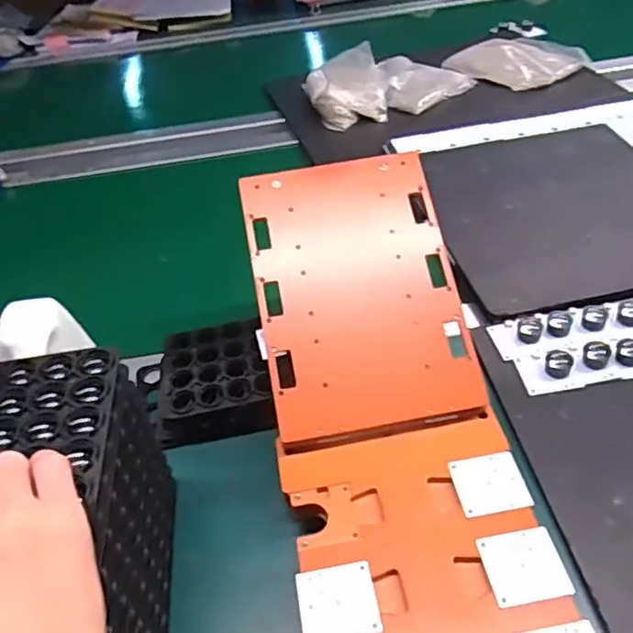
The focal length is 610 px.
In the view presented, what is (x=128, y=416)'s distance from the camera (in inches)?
15.96

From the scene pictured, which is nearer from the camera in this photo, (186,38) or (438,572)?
(438,572)

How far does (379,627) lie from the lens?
1.204 feet

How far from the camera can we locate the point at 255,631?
16.14 inches

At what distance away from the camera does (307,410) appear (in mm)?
460

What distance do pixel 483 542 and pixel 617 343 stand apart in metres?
0.235

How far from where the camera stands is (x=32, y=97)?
1285 millimetres

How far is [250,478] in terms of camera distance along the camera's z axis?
1.582 feet

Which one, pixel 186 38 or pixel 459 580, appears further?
pixel 186 38

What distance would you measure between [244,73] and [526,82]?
1199 millimetres

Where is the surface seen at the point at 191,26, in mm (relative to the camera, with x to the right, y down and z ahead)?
(-277, -641, 1346)

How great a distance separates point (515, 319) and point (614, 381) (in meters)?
0.101

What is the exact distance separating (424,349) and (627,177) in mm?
422

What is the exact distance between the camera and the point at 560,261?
632 mm

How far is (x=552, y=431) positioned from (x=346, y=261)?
0.216 m

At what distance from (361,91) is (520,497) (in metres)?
0.674

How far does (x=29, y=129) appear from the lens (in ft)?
4.279

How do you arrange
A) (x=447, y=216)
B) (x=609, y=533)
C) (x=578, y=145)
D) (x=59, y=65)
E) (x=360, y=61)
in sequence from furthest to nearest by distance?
(x=59, y=65)
(x=360, y=61)
(x=578, y=145)
(x=447, y=216)
(x=609, y=533)

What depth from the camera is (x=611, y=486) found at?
451 millimetres

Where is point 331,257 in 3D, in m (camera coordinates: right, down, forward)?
(0.013, -0.049, 0.505)

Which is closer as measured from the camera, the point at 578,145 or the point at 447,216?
the point at 447,216

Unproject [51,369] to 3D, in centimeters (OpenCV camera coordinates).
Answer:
(-16.7, 3.3, 38.4)

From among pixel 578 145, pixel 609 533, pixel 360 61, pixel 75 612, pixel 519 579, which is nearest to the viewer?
pixel 75 612
